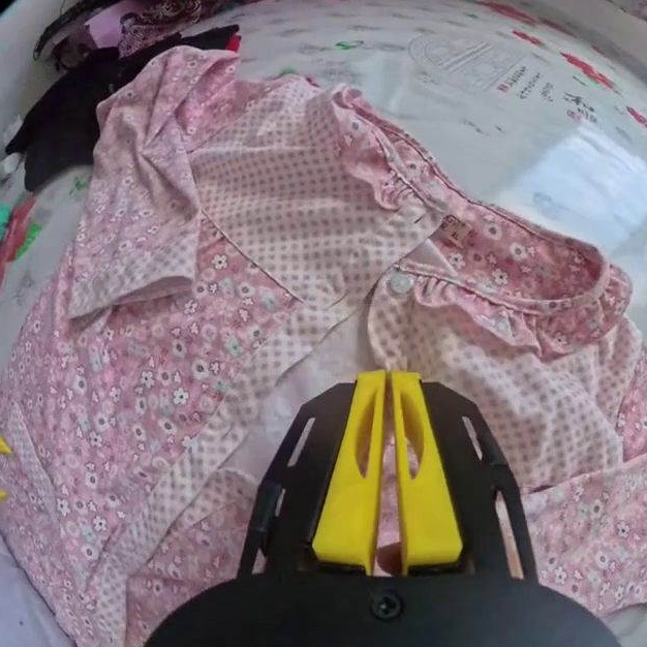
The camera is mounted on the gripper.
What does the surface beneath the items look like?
It is a whitish covering printed with red flowers, bits of green and some lettering.
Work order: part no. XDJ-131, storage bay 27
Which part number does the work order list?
The work order lists part number XDJ-131.
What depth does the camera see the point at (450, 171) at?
231 mm.
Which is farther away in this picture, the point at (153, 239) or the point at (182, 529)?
The point at (153, 239), it's more distant.
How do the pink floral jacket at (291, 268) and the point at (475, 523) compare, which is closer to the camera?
The point at (475, 523) is the nearer one.
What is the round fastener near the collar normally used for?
It is a button, used to fasten the front of a garment closed.
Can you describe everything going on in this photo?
A pink floral top with gingham-style panels and a ruffled collar is spread out, partly unbuttoned, beneath a black gripper with yellow fingertips. Dark fabric and some colourful items sit near the upper left edge. The pale surface underneath is printed with red flowers and some writing.
